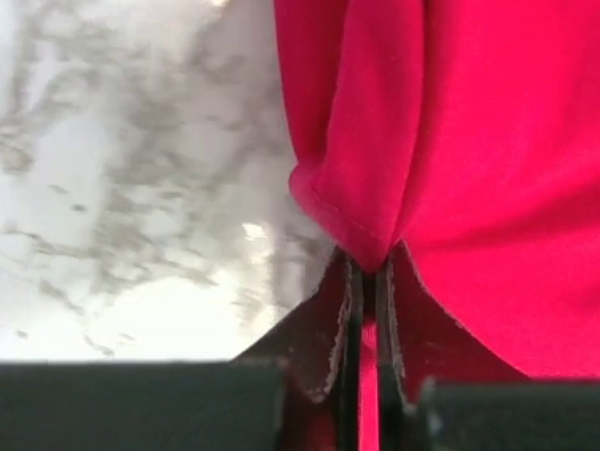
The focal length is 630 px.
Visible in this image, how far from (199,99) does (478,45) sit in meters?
0.063

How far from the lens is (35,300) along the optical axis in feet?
0.474

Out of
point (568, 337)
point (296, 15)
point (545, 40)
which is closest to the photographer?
point (296, 15)

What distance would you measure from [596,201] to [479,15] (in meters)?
0.065

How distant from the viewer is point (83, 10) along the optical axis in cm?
12.1

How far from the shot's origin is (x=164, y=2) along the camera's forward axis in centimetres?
12.6

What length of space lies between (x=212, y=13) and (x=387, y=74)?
0.129 feet

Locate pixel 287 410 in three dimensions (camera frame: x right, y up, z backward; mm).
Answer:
(-1, -11, -39)

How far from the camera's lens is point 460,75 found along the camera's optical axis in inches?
5.33

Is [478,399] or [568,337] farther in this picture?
[568,337]

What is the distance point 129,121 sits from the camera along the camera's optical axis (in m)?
0.135

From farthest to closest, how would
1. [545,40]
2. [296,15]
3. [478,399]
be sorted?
[545,40] → [296,15] → [478,399]

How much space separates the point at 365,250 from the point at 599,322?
97mm

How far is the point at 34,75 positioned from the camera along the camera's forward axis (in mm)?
123

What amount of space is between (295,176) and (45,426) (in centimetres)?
10.4

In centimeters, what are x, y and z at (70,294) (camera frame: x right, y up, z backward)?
(-5.0, -1.5, -14.7)

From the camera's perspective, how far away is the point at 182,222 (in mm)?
150

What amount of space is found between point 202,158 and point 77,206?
1.10 inches

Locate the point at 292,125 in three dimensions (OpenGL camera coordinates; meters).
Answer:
(-0.002, 0.022, -0.135)

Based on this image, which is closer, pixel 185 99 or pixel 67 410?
pixel 67 410

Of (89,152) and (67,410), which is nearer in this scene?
(67,410)

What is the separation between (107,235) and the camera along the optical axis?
0.144 m

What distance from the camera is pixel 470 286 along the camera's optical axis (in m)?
0.165
